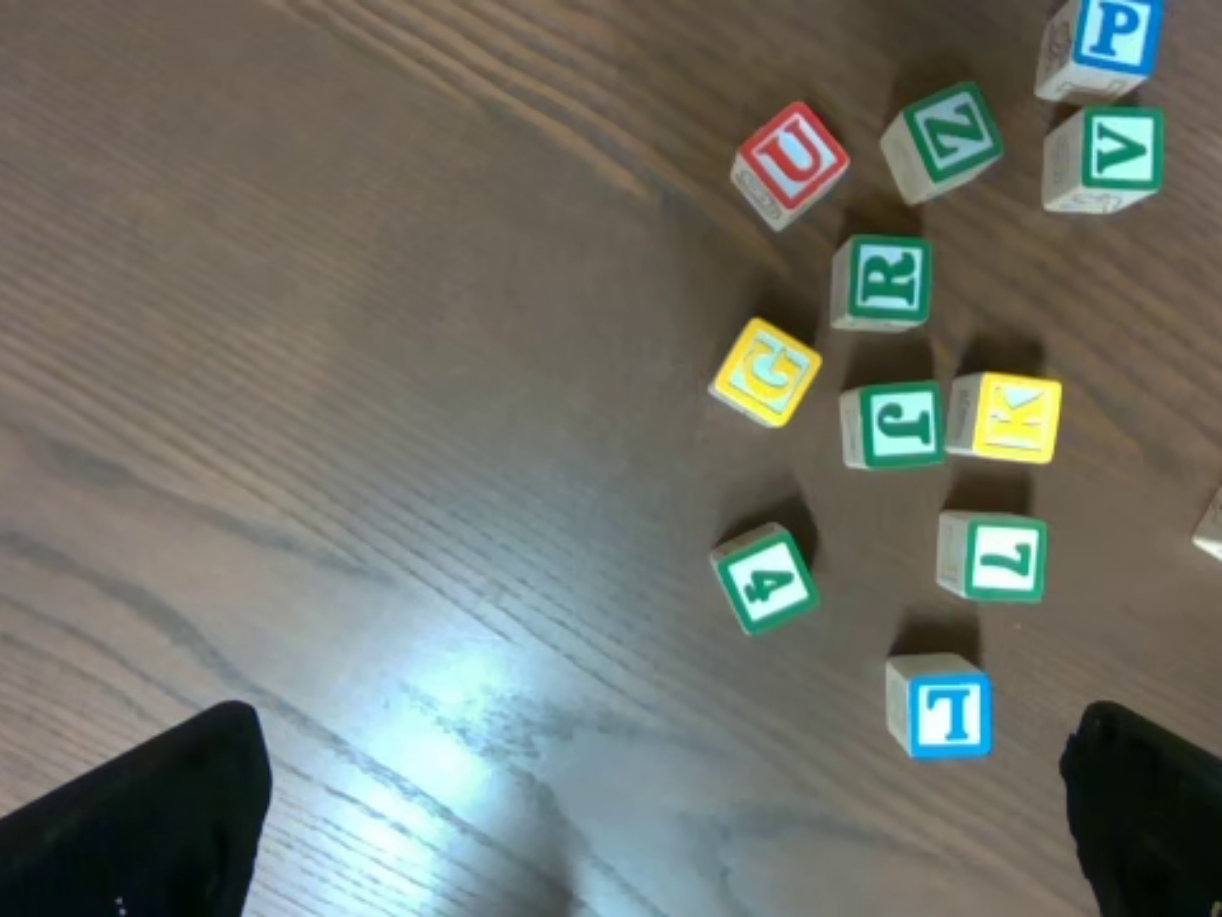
**Question:** Can you tell whether the yellow block @ 770,368 is broader than 5 cm?
**Answer:** No.

**Question:** distance camera the yellow block @ 770,368
**Answer:** About 29.9 cm.

